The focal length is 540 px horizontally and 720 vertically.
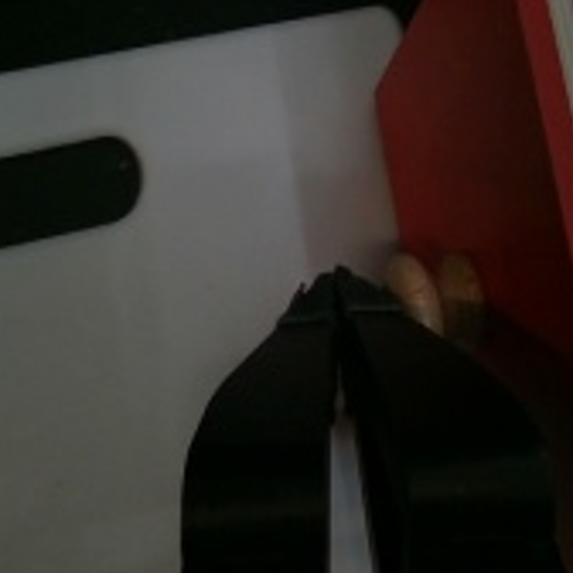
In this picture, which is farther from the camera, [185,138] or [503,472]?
[185,138]

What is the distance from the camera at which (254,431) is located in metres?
0.08

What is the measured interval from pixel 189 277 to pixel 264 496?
0.13m

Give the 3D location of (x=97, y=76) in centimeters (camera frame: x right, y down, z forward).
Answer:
(-7.0, -5.8, 19.6)

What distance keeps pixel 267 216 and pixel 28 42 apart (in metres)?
0.10

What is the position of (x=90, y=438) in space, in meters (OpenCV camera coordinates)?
(-0.067, 0.039, 0.188)

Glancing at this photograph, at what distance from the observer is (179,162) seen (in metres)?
0.20

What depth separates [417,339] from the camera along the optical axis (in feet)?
0.33

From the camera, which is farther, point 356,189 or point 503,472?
point 356,189

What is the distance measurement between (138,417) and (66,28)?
0.11 m

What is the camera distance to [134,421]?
7.50 inches

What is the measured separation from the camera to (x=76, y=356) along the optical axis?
190mm

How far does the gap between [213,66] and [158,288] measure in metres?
0.07

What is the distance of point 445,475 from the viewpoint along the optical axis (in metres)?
0.07

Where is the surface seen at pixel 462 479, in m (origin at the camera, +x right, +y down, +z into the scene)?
(0.023, 0.019, 0.071)

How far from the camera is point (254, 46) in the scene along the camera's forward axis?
0.668 feet

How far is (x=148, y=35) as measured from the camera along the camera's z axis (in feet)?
0.65

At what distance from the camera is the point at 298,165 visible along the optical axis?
8.03 inches

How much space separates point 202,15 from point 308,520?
0.17 m
